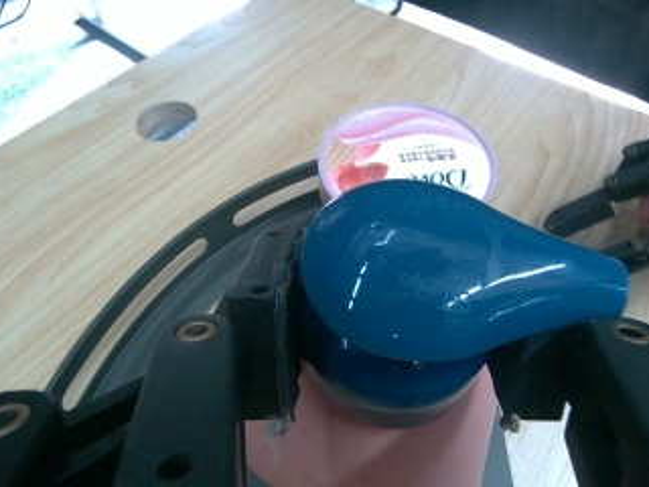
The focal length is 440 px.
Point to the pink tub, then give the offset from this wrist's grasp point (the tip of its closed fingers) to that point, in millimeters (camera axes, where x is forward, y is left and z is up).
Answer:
[408,155], offset (125, -31, 56)

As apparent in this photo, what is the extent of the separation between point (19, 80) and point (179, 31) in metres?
0.528

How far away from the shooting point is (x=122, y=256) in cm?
29.6

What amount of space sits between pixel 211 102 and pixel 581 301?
1.193ft

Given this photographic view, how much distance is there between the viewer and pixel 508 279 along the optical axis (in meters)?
0.075

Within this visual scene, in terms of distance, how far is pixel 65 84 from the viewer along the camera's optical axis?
1.417 meters

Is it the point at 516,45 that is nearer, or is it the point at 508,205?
the point at 508,205

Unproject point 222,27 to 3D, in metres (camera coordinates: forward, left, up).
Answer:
(0.451, 0.103, 0.219)

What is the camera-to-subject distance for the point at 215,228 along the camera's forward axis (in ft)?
0.891

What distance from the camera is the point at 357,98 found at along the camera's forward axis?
0.380 metres

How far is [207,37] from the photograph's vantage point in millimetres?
441

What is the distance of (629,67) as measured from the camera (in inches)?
40.23

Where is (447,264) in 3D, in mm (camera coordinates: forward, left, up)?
(76, -21, -4)

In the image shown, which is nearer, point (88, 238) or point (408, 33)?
point (88, 238)

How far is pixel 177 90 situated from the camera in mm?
395

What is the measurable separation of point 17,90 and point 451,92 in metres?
1.517

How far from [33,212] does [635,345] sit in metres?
0.362

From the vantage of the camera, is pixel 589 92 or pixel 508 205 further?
pixel 589 92
